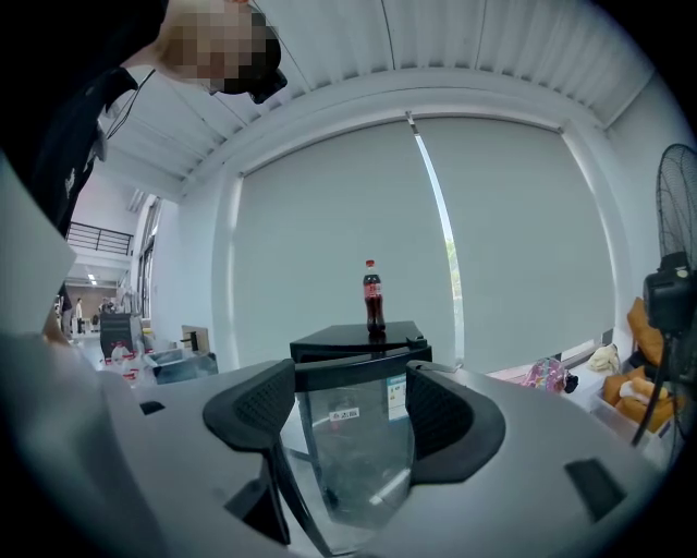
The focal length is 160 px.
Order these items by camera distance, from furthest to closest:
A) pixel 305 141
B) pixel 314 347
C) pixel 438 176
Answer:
1. pixel 305 141
2. pixel 438 176
3. pixel 314 347

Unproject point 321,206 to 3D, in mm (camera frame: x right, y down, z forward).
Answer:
(-206, -540, 1103)

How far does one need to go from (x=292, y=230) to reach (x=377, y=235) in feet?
2.06

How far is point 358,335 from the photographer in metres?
0.52

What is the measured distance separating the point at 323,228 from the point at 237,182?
124.3cm

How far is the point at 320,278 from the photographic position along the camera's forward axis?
1.06 meters

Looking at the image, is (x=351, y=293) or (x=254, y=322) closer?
(x=351, y=293)

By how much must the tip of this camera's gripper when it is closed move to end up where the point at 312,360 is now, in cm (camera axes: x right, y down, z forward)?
(-10.4, 16.9, 33.4)

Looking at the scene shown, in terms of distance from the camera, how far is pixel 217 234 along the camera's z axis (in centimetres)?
117.7

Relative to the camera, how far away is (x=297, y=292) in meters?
1.10

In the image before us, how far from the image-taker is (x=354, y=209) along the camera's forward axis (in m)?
1.03

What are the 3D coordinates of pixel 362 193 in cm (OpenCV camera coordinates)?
(7.6, -59.9, 102.9)

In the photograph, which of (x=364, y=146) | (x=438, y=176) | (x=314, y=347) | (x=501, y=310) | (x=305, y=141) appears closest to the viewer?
(x=314, y=347)

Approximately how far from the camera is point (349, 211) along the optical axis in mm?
1044

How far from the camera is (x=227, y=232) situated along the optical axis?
1271 mm

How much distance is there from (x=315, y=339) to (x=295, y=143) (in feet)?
5.29

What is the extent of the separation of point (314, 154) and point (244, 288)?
1.28 metres

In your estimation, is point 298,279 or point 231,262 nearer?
point 298,279

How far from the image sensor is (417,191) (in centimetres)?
93.2

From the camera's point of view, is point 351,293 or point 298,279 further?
point 298,279

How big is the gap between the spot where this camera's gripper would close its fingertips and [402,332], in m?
0.41

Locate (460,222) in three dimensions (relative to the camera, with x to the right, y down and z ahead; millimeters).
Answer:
(655, -358, 854)

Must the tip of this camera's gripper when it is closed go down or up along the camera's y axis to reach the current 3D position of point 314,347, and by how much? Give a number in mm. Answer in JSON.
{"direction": "down", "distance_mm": 128}

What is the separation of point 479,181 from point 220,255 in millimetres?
2060

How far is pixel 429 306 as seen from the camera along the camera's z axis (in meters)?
0.88

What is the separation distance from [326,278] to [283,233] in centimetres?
50.7

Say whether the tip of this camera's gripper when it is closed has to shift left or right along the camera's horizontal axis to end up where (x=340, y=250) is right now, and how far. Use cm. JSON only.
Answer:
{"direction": "left", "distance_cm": 6.0}
